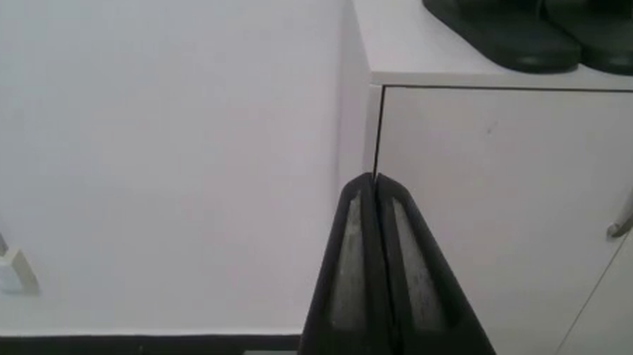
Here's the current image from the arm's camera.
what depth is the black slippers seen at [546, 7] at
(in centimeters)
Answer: 31.8
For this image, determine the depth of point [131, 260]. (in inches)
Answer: 25.4
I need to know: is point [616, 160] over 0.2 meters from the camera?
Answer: Yes
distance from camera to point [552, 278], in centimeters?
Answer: 36.2
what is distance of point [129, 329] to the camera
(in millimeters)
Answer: 732
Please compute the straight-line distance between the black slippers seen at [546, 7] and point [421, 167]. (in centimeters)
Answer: 14.9
